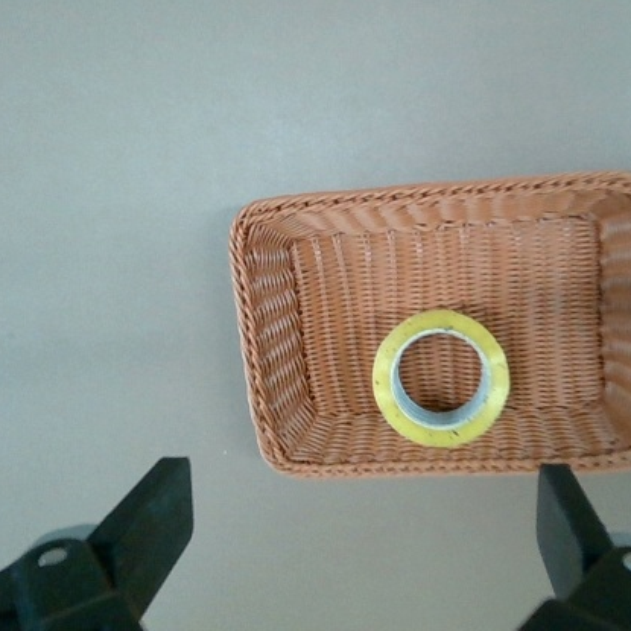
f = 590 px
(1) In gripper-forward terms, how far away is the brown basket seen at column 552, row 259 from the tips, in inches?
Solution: 14.3 inches.
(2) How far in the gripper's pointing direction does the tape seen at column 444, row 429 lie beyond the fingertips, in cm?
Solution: 31.7 centimetres.
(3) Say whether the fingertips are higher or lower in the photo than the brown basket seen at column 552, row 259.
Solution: Lower.
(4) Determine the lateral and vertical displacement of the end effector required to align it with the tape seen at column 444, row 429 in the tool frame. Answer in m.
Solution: 0.044 metres right, then 0.096 metres down.
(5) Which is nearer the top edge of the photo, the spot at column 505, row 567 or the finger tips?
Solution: The finger tips.
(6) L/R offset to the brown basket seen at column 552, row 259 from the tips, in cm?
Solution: 14.2 centimetres right.
